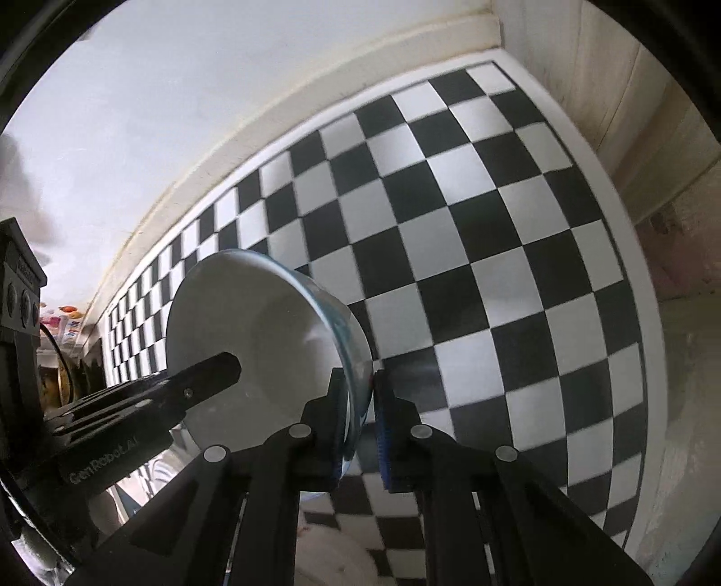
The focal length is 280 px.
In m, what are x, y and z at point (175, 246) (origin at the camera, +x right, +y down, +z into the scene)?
(-0.255, -0.081, 0.321)

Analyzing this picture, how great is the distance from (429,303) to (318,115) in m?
0.213

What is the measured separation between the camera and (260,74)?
0.188 metres

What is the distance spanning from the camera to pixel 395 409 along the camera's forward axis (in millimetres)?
91

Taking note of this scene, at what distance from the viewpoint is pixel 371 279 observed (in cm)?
19.5

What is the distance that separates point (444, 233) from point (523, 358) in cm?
9.6

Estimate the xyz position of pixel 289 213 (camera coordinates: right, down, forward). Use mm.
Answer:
(-61, -80, 231)

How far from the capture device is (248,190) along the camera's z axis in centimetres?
25.9

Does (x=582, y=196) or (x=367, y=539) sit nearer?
(x=582, y=196)

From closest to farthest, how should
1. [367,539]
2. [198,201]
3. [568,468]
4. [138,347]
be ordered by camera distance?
[568,468], [367,539], [198,201], [138,347]

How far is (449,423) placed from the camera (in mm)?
165

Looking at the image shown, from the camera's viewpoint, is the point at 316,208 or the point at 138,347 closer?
the point at 316,208

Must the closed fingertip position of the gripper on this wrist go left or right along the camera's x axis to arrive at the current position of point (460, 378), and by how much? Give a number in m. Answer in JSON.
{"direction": "right", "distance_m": 0.064}

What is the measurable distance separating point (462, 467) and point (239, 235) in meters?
0.272

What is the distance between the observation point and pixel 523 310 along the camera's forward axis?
0.494ft

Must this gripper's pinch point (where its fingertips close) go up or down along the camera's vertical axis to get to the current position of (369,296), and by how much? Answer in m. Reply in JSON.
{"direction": "up", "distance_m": 0.042}

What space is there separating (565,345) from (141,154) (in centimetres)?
44.1

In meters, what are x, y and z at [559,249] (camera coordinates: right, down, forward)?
(0.129, -0.036, 0.142)

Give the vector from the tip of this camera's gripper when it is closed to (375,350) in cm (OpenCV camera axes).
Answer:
(1.0, -0.5, 6.1)

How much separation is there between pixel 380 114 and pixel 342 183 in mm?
74

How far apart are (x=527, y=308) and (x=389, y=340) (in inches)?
3.70

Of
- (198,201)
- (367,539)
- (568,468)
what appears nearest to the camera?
(568,468)

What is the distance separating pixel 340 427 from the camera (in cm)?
8.5

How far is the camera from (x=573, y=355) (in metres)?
0.133

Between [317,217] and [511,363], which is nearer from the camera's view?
[511,363]

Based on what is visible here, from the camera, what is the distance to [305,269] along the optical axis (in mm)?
220

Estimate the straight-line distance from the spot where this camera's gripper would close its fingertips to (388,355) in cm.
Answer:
6.0
